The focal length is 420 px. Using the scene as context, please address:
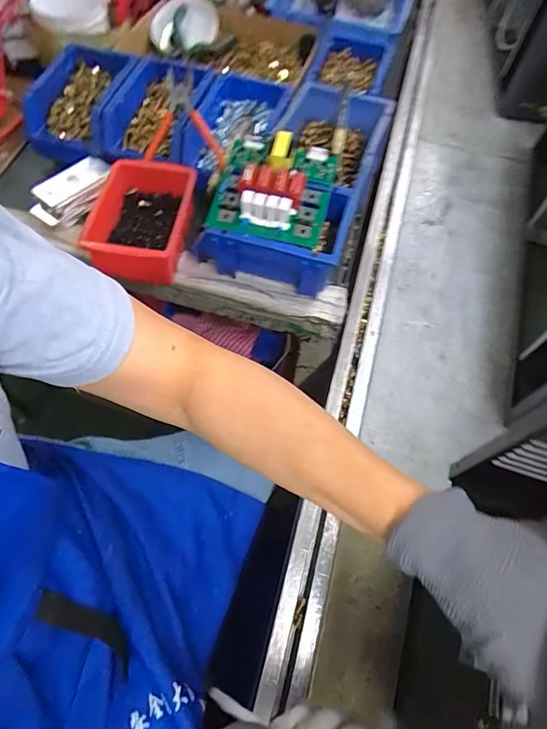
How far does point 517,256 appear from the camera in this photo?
22.18 inches

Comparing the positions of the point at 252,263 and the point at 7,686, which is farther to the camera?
the point at 252,263

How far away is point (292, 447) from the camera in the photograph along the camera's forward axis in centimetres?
26.7

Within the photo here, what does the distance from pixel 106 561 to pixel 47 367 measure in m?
0.280

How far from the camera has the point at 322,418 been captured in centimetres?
28.0

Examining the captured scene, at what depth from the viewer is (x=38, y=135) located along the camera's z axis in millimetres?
545

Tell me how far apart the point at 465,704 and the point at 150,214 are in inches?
22.75

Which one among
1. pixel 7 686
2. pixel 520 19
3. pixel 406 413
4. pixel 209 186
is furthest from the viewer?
pixel 520 19

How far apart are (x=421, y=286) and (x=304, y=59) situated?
407mm

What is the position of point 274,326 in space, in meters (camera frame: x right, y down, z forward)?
(0.002, -0.044, 0.503)

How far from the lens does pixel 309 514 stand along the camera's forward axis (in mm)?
393

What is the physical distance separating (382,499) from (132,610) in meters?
0.340

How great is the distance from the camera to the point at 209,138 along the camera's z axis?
511mm

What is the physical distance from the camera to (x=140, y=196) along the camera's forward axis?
524 mm

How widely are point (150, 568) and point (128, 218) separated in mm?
403

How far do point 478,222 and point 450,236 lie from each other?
5.2 cm

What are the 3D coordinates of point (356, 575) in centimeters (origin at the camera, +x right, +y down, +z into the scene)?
(7.5, 19.0, 37.5)

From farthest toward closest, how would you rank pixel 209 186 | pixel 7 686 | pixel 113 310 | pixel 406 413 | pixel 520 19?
pixel 520 19
pixel 209 186
pixel 406 413
pixel 7 686
pixel 113 310

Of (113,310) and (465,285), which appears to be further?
(465,285)

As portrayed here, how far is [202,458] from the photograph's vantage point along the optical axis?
52.4 cm

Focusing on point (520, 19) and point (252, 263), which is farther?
point (520, 19)

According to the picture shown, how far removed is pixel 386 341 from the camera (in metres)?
0.496

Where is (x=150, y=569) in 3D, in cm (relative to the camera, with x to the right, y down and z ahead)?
(-13.2, 22.2, 45.1)
